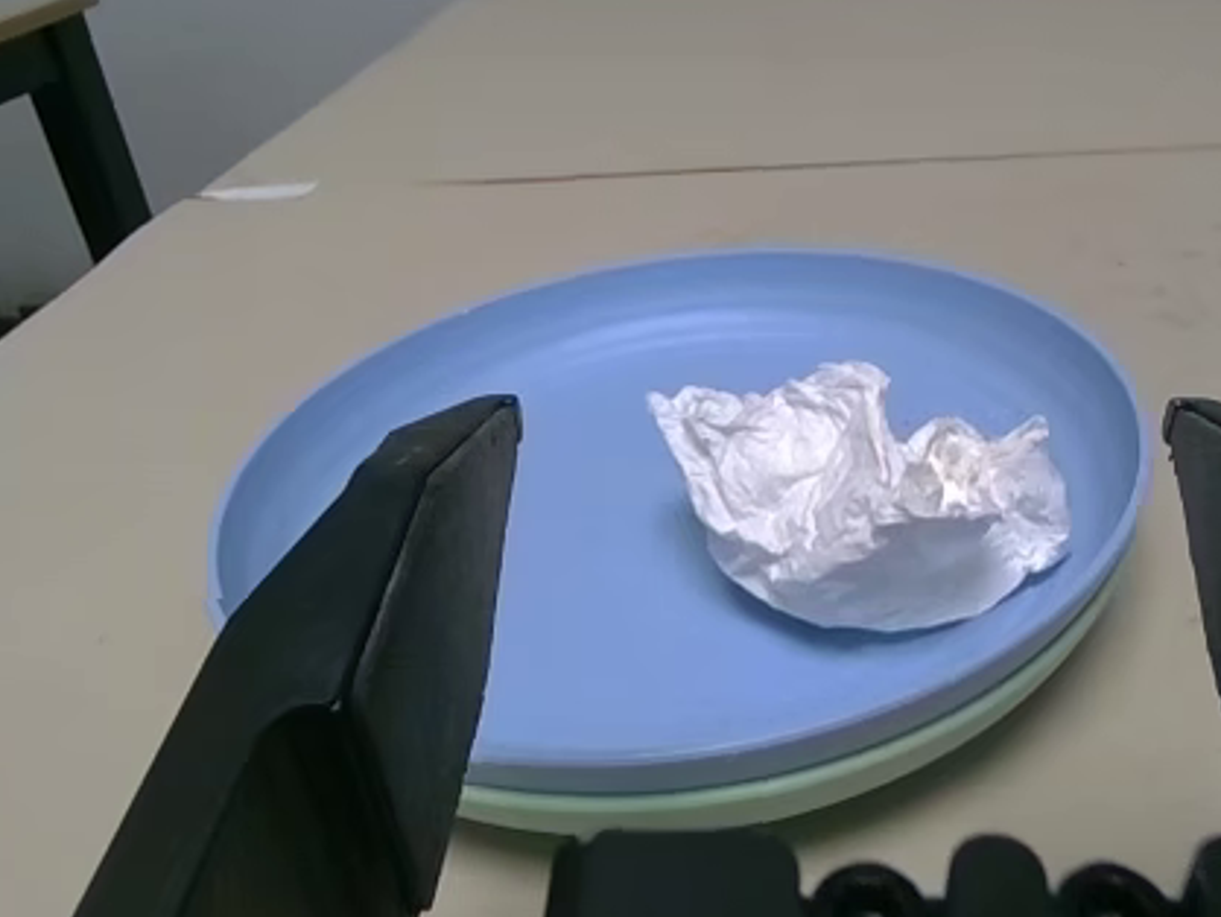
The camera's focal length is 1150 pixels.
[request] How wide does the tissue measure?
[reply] 0.065 m
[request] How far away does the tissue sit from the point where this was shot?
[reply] 0.201 m
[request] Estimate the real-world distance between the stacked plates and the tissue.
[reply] 0.065 m
